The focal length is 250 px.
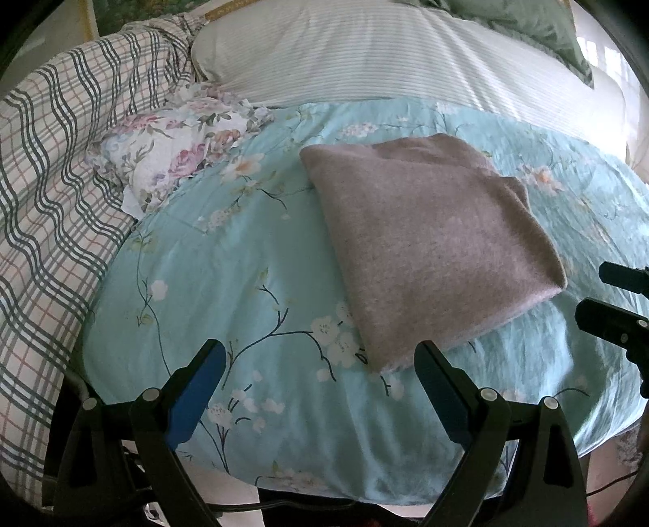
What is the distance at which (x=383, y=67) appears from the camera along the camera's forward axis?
0.436 meters

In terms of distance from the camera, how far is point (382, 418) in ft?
0.493

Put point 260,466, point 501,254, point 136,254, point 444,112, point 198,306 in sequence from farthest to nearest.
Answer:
point 444,112
point 136,254
point 198,306
point 501,254
point 260,466

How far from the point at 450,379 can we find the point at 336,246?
0.176 m

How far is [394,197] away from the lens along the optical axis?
0.797ft

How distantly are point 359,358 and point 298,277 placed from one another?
0.101m

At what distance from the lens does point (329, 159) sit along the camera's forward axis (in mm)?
302

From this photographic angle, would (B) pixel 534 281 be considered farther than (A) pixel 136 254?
No

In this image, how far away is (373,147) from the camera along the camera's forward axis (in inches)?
13.70

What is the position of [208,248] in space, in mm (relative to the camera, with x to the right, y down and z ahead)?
(-143, -27, 298)

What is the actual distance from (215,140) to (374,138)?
0.345 m

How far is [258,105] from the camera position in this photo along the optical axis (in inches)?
22.24

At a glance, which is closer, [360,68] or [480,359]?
[480,359]

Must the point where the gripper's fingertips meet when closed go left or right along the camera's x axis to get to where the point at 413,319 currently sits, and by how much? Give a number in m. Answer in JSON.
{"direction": "right", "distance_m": 0.070}

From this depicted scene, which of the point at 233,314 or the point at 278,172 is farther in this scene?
the point at 278,172

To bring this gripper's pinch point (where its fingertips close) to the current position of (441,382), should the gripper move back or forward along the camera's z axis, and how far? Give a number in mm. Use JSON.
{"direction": "back", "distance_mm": 50}

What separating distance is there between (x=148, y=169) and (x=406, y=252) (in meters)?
0.482

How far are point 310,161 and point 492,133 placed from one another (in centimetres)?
42.7

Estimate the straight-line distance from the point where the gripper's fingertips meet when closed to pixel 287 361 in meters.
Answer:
0.077

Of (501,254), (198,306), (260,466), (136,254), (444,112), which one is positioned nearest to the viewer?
(260,466)

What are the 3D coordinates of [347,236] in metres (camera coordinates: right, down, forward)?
(0.026, -0.031, 0.229)

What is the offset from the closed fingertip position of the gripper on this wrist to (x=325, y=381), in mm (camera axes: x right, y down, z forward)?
(4, 50, 45)

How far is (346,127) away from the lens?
1.484 ft

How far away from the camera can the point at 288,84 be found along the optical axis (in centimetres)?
51.3

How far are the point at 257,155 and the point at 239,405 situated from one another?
0.436 metres

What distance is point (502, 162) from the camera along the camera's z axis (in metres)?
0.339

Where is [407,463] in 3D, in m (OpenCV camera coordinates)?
(0.060, 0.133, 0.125)
